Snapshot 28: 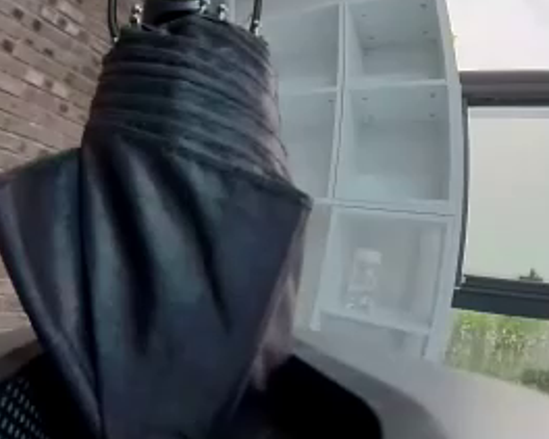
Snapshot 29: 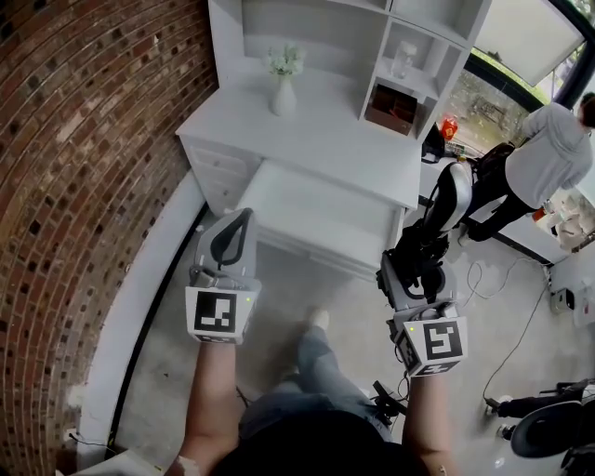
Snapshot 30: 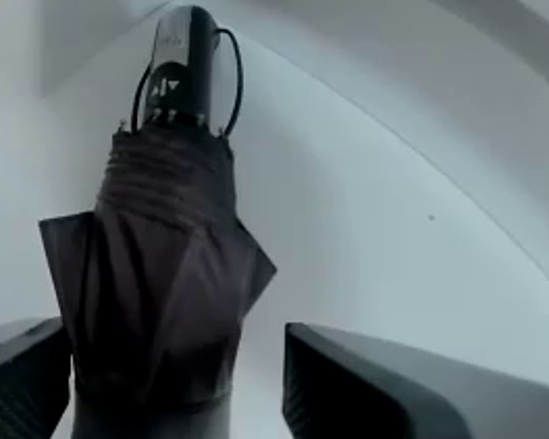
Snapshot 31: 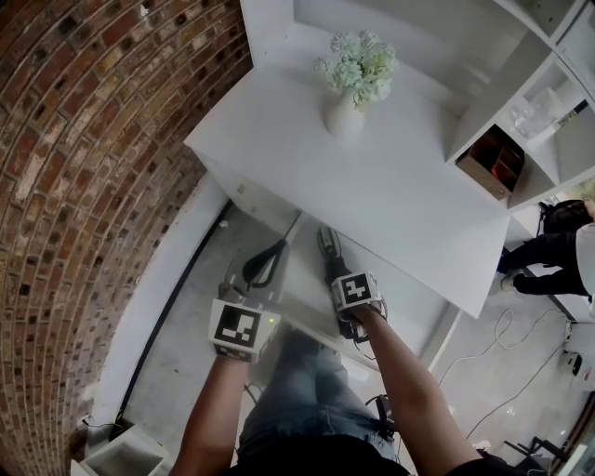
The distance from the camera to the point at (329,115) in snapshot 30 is 13 inches.
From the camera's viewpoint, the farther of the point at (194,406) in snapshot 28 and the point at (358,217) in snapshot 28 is the point at (358,217) in snapshot 28.
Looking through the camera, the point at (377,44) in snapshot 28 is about 39 inches away.
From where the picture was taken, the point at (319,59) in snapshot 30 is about 12 inches away.
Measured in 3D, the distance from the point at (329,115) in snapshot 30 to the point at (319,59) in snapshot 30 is 2 inches.
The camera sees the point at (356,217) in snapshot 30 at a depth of 12 inches.
